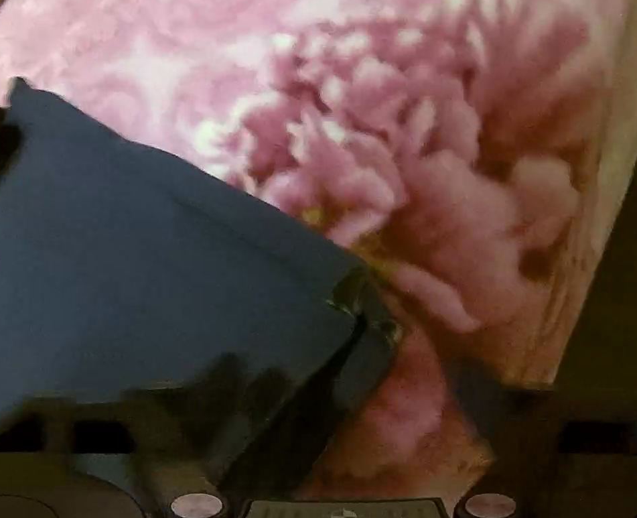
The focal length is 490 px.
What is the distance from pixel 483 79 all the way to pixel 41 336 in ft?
0.81

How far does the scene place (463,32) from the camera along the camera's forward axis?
0.697 ft

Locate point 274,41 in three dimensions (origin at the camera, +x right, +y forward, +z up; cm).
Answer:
(-2.5, 25.7, 11.9)

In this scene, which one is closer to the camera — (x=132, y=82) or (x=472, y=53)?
(x=472, y=53)

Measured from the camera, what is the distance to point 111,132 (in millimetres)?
263

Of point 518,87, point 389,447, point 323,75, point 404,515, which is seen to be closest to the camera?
point 404,515

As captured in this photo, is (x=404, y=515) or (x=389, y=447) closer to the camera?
(x=404, y=515)

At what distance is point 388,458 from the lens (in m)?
0.16

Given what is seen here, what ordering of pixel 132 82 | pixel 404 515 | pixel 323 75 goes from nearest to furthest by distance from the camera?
1. pixel 404 515
2. pixel 323 75
3. pixel 132 82

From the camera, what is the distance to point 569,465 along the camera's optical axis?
2.51 inches

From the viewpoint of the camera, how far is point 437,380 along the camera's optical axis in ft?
0.53

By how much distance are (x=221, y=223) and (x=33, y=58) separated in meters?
0.33

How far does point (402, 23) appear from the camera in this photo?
8.97 inches

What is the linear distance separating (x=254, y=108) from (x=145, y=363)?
0.13m

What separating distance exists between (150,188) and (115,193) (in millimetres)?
24

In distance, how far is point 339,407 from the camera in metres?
0.16

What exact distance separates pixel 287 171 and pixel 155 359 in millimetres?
99

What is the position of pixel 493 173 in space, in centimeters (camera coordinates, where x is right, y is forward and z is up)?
(6.8, 18.4, 3.3)

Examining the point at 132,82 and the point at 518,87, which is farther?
the point at 132,82

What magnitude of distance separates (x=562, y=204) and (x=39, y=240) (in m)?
0.27

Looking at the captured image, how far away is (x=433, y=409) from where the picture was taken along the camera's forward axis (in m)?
0.16

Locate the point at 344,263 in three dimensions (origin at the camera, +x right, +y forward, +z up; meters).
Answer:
(0.009, 0.178, -0.002)

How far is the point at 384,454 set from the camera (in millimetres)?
159
